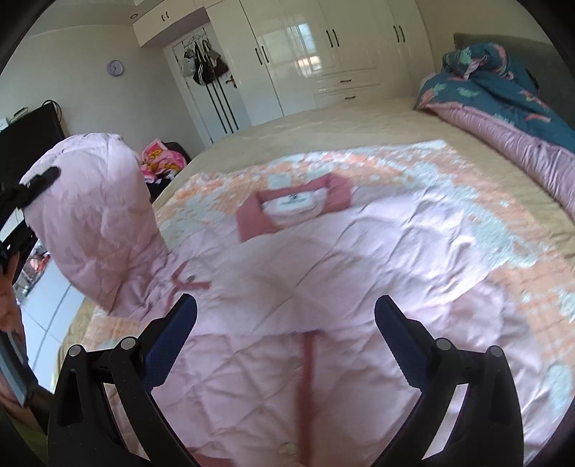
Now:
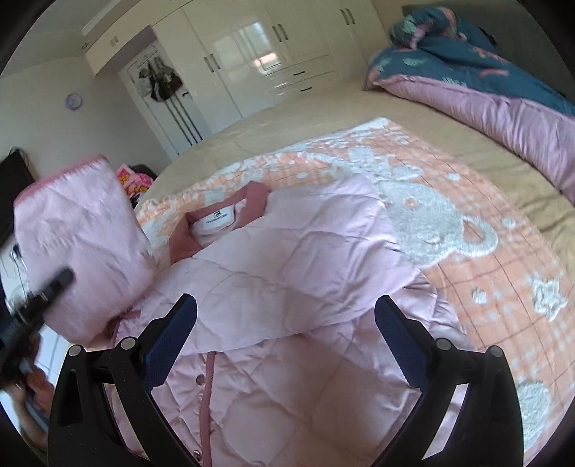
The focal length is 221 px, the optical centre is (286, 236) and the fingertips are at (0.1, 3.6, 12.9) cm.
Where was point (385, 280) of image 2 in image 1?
[474, 271]
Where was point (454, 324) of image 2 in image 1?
[512, 313]
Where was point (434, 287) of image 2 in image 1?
[501, 283]
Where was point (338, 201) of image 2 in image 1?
[430, 205]
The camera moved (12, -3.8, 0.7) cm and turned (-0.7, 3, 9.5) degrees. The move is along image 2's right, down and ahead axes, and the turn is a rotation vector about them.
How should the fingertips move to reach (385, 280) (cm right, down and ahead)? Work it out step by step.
In image 1: (474, 271)
Lens distortion: too large to triangulate
Depth: about 19.2 cm
Right of the camera: about 9.4 cm
Down from the camera: about 4.2 cm
From the fingertips = (right, down, depth) - fingertips = (9.4, 4.2, 19.2) - (0.1, 3.6, 12.9) = (9.3, 0.6, 6.3) cm
Between the fingers? no
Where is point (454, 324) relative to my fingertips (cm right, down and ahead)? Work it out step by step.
In image 1: (512, 313)
Lens distortion: too large to triangulate
Depth: about 13.9 cm
Right of the camera: about 14.6 cm
Down from the camera: about 7.7 cm
From the fingertips = (right, down, depth) - fingertips = (14.6, 7.7, 13.9) - (0.1, 3.6, 12.9) = (14.5, 4.1, 1.0) cm
Between the fingers? no
